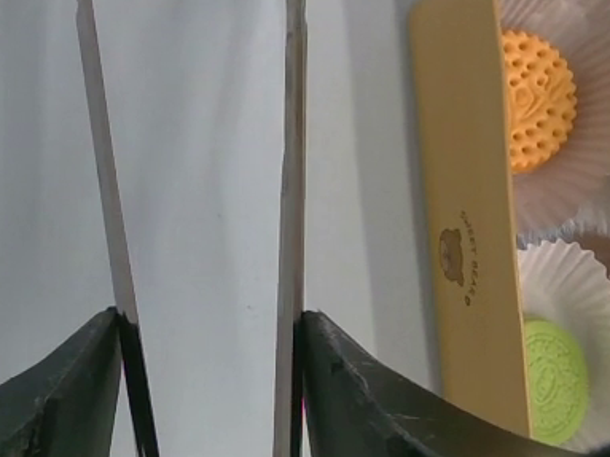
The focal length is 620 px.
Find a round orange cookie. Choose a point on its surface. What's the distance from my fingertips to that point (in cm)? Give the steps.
Where the fingertips would meet: at (209, 329), depth ≈ 14.9 cm
Round orange cookie: at (542, 89), depth ≈ 21.2 cm
Ahead = object depth − fingertip depth = 21.2 − 14.9 = 6.3 cm
Right of the fingertips ≈ 11.3 cm
Down from the fingertips ≈ -7.4 cm
Distance = √(ahead² + right² + down²) = √(6.3² + 11.3² + (-7.4)²) = 14.9 cm
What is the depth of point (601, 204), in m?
0.214
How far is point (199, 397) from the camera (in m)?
0.214
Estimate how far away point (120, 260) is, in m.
0.210
